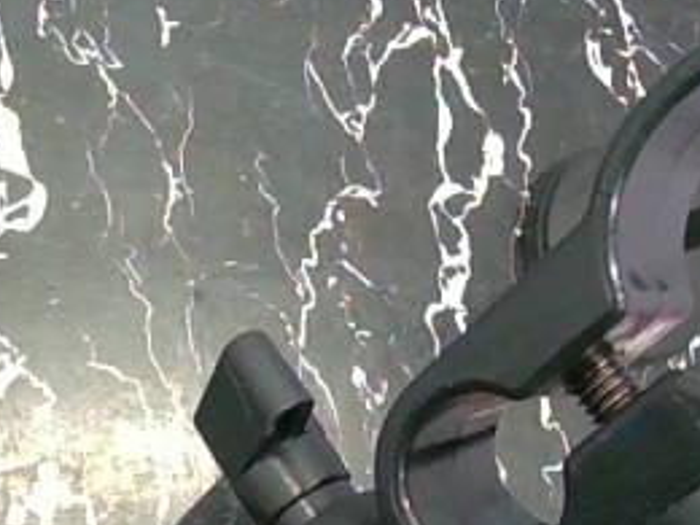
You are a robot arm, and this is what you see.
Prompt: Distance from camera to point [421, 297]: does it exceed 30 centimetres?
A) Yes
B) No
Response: A)

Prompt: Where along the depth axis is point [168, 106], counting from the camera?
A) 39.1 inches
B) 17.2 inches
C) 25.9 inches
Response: B)

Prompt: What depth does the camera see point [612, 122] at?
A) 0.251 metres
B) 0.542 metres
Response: B)

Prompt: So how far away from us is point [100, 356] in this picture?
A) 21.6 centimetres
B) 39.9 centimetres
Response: B)

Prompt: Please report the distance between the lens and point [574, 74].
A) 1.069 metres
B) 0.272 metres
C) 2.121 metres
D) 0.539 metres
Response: D)

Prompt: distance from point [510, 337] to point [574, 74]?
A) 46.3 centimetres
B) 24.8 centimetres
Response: A)

